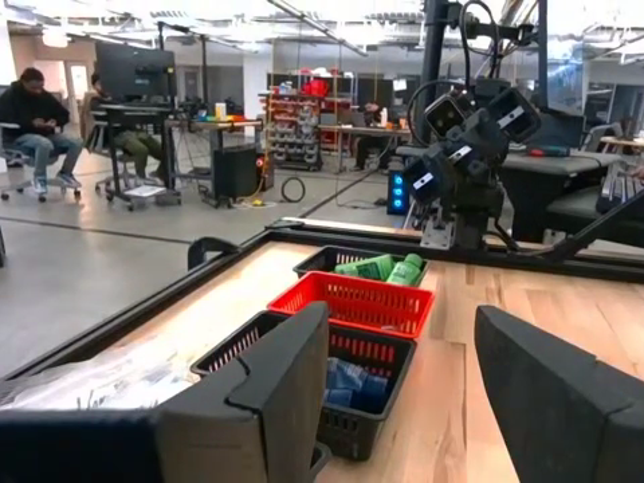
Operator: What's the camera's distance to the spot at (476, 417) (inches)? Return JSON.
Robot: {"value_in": 12.0}
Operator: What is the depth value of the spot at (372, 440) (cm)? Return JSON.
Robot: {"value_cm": 27.1}
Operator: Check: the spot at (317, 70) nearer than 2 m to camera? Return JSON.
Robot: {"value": false}
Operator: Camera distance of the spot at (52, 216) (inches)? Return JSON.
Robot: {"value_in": 120.1}
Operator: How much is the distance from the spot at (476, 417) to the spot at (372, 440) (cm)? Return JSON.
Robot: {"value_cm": 8.7}
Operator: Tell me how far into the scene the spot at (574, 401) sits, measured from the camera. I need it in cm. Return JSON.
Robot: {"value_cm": 6.1}
